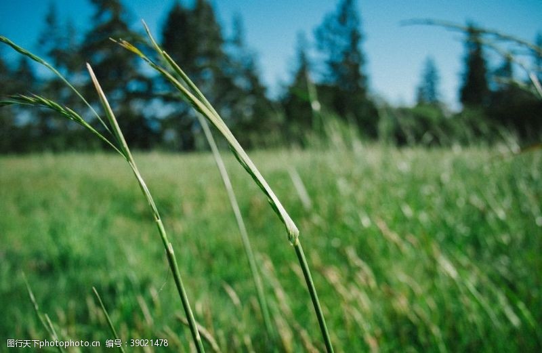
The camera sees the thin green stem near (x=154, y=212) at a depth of 241 millimeters.
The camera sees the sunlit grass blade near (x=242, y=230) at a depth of 456 millimeters.
